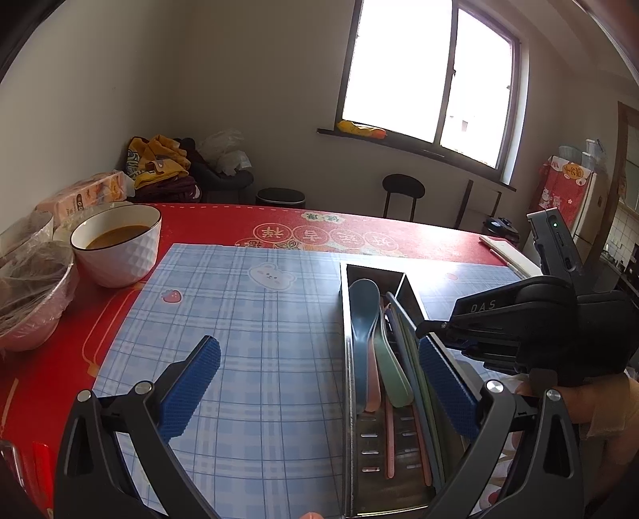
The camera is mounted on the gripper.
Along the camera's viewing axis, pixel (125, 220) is 0.303 m out.
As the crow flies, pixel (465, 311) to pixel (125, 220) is 0.450 m.
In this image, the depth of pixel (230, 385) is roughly 0.186 m.
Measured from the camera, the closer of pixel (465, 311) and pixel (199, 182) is pixel (465, 311).
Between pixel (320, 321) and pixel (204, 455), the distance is 0.189 m.
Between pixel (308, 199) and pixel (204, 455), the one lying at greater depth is pixel (308, 199).
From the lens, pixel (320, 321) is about 0.275 m away.
